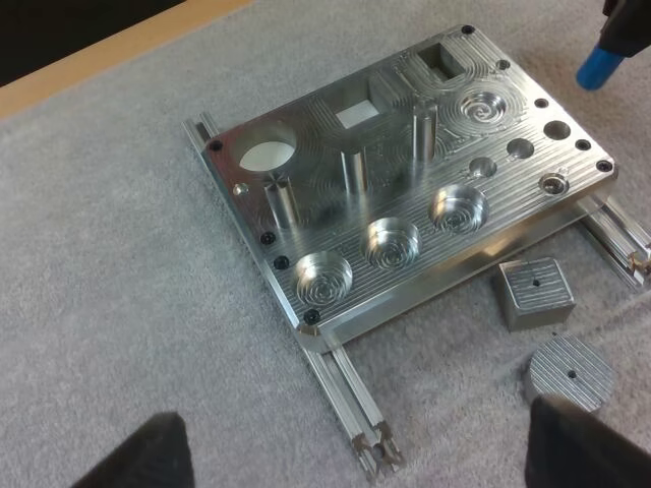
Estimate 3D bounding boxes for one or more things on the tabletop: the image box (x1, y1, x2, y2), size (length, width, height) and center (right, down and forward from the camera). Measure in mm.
1. metal square block: [496, 257, 576, 331], [43, 40, 30], [140, 36, 421] mm

